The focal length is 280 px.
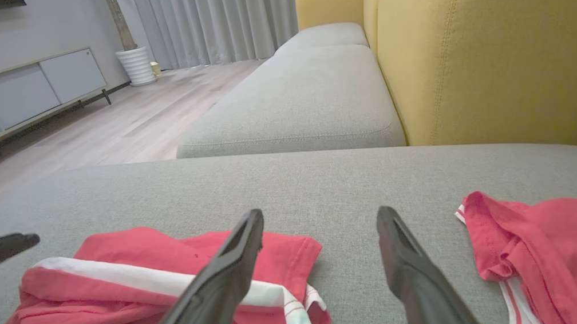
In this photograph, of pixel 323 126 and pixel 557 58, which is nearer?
pixel 557 58

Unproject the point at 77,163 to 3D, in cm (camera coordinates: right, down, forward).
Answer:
(-117.1, 1.4, 166.4)

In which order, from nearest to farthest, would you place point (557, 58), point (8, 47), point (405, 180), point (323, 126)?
point (405, 180)
point (557, 58)
point (323, 126)
point (8, 47)

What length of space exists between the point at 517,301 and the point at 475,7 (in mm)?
438

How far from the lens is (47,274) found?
225mm

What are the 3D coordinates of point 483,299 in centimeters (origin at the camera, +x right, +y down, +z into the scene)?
(15.3, 10.7, 19.5)

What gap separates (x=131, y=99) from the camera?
2.88m

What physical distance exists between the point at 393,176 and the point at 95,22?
12.332 feet

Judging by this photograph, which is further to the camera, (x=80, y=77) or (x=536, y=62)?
(x=80, y=77)

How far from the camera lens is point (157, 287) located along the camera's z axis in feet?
0.62

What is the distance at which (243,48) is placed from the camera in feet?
12.59

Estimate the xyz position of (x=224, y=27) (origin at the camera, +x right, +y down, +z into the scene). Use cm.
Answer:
(-77.8, -165.3, 376.2)

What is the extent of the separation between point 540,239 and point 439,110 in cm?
38.2

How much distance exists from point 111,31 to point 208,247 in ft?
12.68

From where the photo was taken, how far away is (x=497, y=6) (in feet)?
1.37

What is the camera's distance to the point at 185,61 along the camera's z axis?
4042mm

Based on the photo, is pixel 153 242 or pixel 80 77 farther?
pixel 80 77

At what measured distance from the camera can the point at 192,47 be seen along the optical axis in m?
3.94

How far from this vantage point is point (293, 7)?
352.6cm

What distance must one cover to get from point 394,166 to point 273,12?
3683 millimetres

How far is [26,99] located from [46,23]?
0.96 m

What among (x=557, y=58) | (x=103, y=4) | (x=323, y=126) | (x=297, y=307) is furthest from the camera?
(x=103, y=4)

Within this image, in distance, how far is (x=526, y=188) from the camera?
30.1 cm
